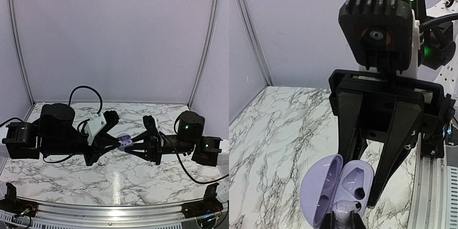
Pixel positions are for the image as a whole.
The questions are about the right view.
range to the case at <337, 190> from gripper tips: 1.9 centimeters
